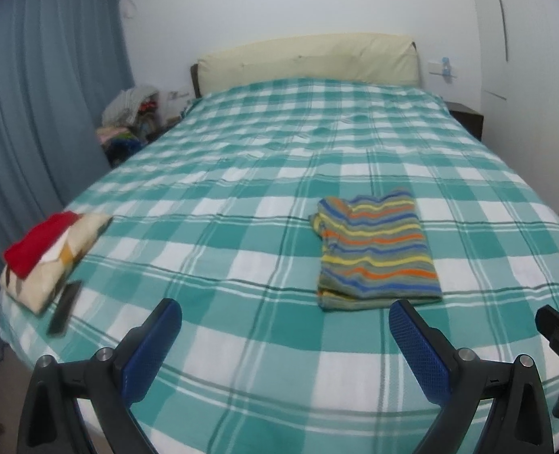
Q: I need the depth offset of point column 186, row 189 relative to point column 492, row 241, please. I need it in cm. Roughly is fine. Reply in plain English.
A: Close to 34 centimeters.
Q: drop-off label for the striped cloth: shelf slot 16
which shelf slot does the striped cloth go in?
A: Shelf slot 16
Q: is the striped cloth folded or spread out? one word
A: Folded
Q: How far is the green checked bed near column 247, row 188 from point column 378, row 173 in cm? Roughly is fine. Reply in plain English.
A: Approximately 33 centimeters.
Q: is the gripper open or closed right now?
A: The gripper is open, with its jaws spread wide apart.
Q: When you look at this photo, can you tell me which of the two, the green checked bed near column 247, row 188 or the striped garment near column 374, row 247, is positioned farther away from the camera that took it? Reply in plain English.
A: The green checked bed is further.
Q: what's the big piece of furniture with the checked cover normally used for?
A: Sleeping or resting on
